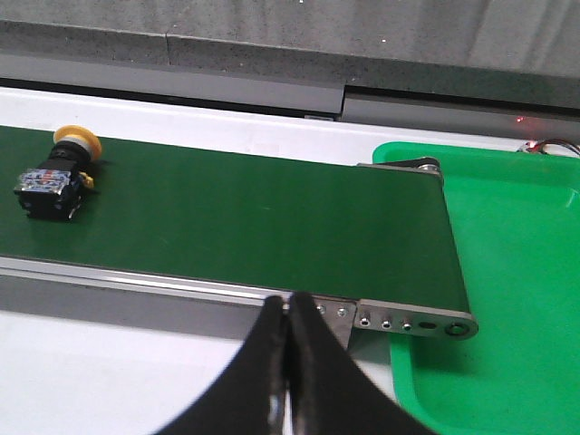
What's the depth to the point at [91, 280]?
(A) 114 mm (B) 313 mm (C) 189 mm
B
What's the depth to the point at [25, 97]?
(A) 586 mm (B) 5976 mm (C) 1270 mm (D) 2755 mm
A
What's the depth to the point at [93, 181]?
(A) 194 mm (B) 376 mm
B
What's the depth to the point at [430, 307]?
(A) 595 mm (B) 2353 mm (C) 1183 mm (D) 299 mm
D
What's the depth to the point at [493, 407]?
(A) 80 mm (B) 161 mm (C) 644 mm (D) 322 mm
D
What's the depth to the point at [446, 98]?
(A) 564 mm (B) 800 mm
A
